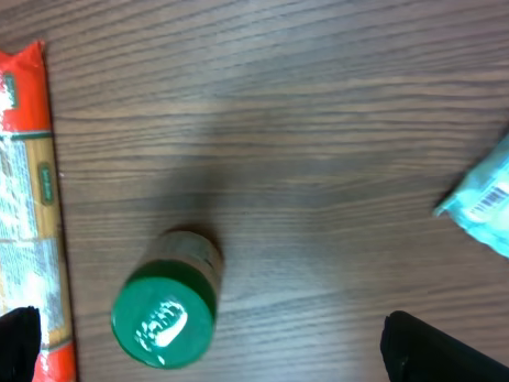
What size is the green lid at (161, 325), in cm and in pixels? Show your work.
Real size: about 6.4 cm
Edge pixels: (155, 367), (172, 261)
Apparent size = sqrt((172 - 155)^2 + (367 - 261)^2) = 107 px
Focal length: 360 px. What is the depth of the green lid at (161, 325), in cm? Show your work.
Depth = focal length * real size / apparent size = 360 * 6.4 / 107 = 21.5 cm
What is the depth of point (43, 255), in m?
0.281
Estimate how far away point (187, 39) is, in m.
0.253
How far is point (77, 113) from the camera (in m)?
0.275
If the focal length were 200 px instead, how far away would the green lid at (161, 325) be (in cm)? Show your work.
Depth = focal length * real size / apparent size = 200 * 6.4 / 107 = 12.0 cm
